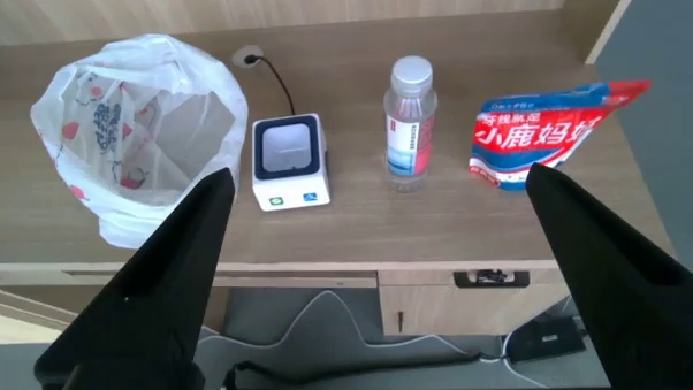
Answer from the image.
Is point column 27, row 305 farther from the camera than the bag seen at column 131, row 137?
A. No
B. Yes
B
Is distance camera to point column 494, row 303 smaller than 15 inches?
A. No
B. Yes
A
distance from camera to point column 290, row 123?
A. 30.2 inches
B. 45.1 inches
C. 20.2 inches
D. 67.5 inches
C
